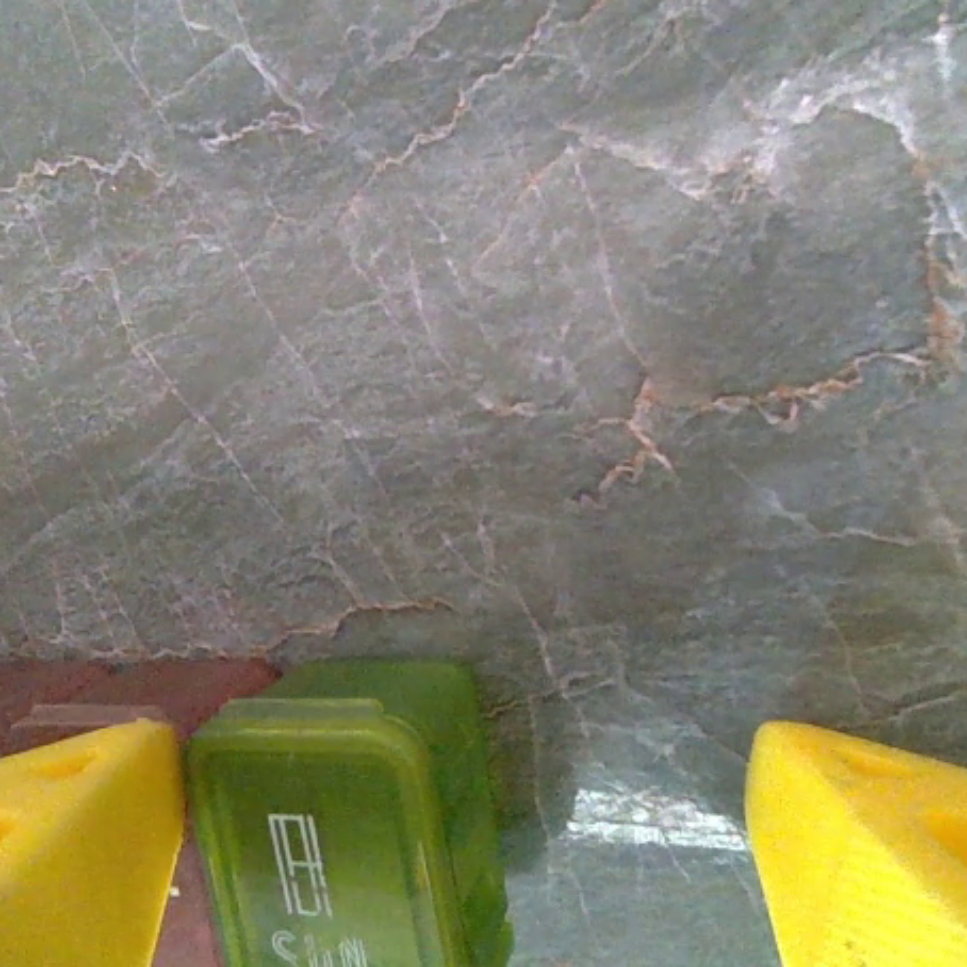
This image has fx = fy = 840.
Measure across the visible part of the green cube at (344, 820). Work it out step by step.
True size: about 3.5 cm
Endpoints: (195, 836), (494, 805)
Size in pixels = sqrt((494 - 195)^2 + (836 - 805)^2) = 301 px
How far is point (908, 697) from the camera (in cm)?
8.7
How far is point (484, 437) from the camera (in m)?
0.099
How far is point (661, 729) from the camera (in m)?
0.097
